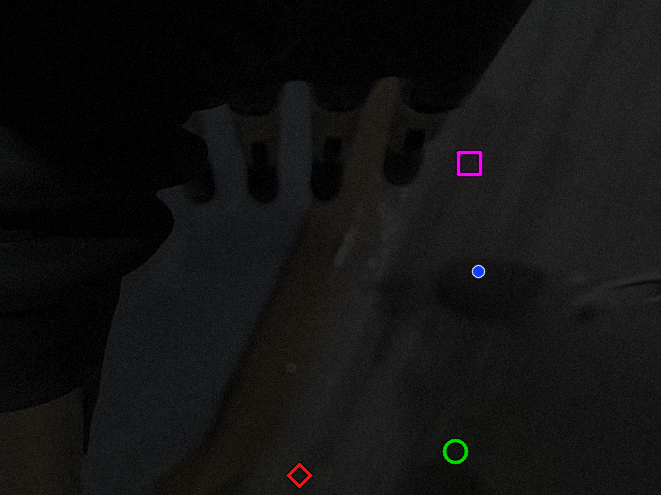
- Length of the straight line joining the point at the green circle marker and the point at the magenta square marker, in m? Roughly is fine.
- 0.35 m
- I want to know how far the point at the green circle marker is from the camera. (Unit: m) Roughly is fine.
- 0.55 m
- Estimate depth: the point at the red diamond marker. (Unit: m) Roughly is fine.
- 0.59 m
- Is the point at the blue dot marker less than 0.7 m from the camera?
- yes
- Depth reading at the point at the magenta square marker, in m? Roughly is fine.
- 0.58 m
